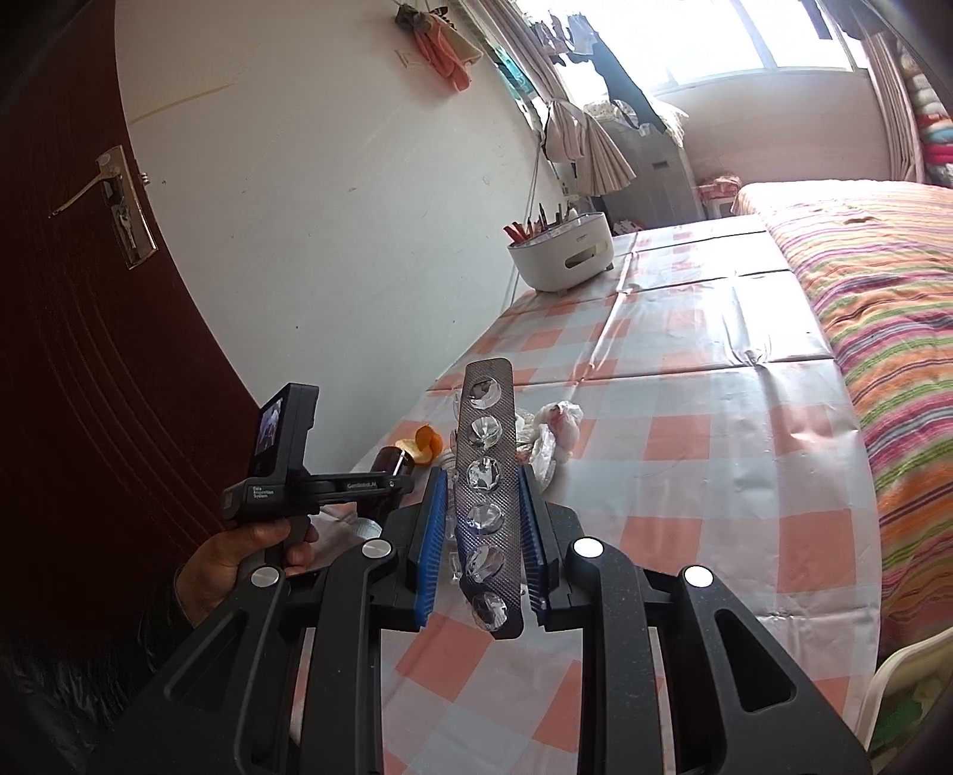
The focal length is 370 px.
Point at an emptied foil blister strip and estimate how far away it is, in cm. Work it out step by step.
Location: (488, 474)
Endpoints: (455, 500), (518, 498)
Span in the image = sqrt((518 - 455)^2 + (500 - 498)^2) = 63 px
True span: about 1.8 cm
Distance = focal length * true span / span in the image = 370 * 1.8 / 63 = 10.6 cm
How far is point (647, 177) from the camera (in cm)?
160.8
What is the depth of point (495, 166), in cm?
111.0
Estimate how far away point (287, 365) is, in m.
0.615
